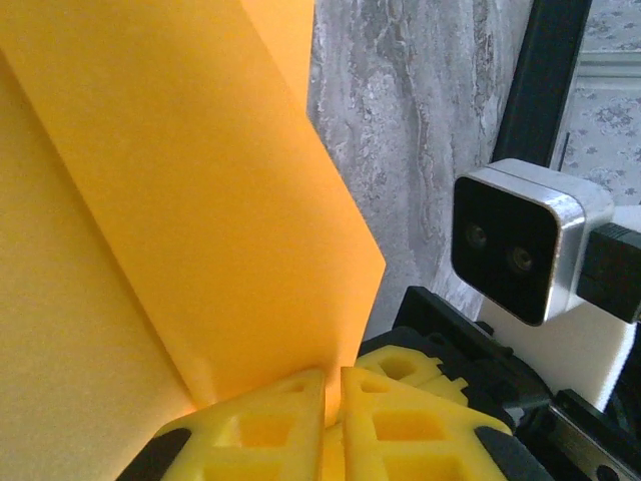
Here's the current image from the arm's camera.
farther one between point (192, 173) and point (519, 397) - point (519, 397)
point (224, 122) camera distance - 62 mm
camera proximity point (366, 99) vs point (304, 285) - point (304, 285)
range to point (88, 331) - 68 mm
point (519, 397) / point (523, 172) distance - 69 mm
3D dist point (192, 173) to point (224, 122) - 10 mm
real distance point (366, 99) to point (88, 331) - 107 mm
